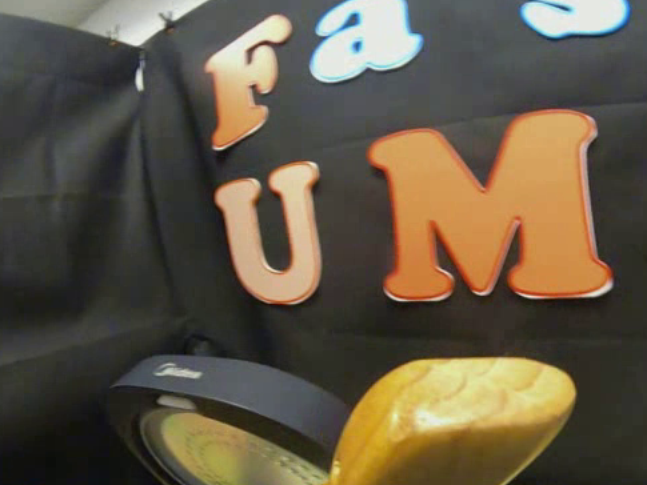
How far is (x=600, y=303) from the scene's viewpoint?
0.491 meters

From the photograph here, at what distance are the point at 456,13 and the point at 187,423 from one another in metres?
0.743

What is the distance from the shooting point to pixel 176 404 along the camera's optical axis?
0.207m

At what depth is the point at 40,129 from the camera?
2.774 ft

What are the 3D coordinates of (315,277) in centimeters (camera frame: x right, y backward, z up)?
(-1.5, -77.0, -7.3)

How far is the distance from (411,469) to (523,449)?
2.1 centimetres

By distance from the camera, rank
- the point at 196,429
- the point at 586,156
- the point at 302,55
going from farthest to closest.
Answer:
the point at 302,55, the point at 586,156, the point at 196,429

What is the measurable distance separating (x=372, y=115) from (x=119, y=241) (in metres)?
0.676

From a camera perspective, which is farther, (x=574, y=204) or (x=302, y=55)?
(x=302, y=55)

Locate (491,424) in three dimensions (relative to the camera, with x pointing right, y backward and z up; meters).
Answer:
(0.028, -0.061, -0.035)

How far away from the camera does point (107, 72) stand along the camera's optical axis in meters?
1.020

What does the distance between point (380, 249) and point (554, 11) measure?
0.545 meters

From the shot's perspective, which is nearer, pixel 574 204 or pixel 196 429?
pixel 196 429

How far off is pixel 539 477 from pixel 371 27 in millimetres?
943

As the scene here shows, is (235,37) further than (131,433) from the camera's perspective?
Yes

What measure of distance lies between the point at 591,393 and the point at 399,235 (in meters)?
0.414

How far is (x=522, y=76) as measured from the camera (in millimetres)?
546

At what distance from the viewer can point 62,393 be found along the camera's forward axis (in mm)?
813

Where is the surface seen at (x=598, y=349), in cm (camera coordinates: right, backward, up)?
(38.8, -49.1, -16.6)

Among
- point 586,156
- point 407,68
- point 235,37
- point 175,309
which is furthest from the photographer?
point 175,309

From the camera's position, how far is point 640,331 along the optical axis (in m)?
0.454

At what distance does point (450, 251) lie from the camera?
24.50 inches

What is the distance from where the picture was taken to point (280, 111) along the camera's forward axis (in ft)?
2.668
